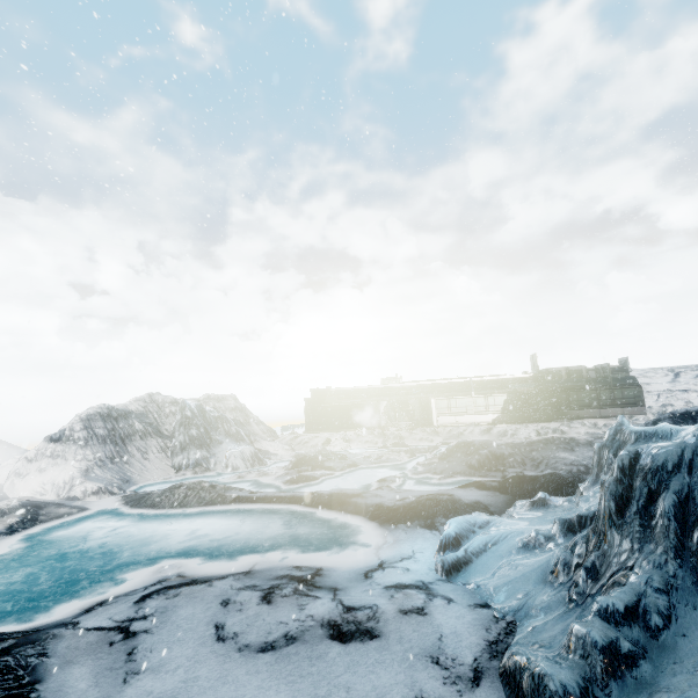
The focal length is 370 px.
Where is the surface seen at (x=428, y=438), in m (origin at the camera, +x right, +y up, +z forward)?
(7.06, -8.10, 32.60)

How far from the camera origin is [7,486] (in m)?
21.7

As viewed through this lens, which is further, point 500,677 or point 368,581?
point 368,581

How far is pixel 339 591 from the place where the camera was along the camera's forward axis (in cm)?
814

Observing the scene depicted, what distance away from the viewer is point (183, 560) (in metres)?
11.4

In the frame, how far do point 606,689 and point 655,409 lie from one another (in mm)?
39266

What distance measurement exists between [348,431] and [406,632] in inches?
1276

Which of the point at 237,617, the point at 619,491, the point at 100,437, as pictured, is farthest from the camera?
the point at 100,437

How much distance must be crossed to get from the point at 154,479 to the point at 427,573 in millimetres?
21530

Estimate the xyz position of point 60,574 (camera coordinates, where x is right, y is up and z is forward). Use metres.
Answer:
(-8.84, -6.99, 11.57)

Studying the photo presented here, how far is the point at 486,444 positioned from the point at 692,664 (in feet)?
59.4

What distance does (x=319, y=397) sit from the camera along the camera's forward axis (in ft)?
139

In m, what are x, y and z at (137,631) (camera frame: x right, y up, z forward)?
(-4.20, -5.65, 7.45)

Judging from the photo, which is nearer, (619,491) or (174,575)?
(619,491)

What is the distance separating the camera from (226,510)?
54.4 ft

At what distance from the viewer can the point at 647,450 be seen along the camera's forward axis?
6.17 meters

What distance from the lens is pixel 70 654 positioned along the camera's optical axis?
6.99 m

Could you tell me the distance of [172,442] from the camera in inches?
1168

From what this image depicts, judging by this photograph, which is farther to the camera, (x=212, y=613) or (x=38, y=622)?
(x=38, y=622)

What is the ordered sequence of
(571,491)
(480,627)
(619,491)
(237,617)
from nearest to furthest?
(619,491) → (480,627) → (237,617) → (571,491)

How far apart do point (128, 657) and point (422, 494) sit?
11084 mm

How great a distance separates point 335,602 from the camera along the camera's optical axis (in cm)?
759

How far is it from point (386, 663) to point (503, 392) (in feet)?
109
